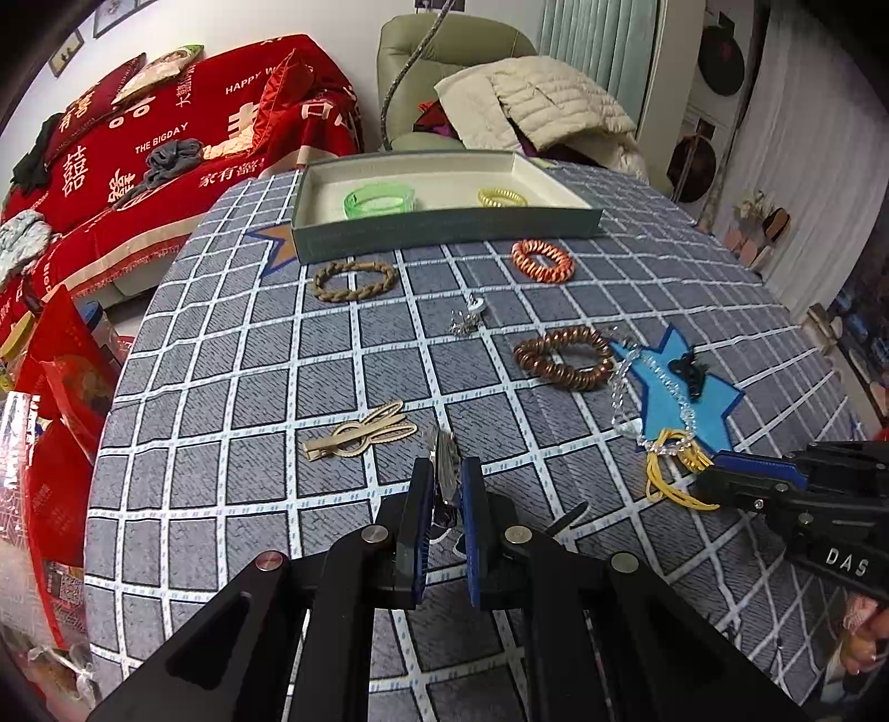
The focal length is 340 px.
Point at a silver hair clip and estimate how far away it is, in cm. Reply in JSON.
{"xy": [445, 461], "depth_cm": 14.8}
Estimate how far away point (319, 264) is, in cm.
25.4
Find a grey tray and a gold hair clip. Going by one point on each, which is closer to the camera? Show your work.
Grey tray: at (445, 228), depth ≈ 26.4 cm
Gold hair clip: at (361, 436), depth ≈ 16.1 cm
Comparison: 16.1 < 26.4
Closer: gold hair clip
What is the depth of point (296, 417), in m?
0.17
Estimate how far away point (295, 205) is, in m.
0.25
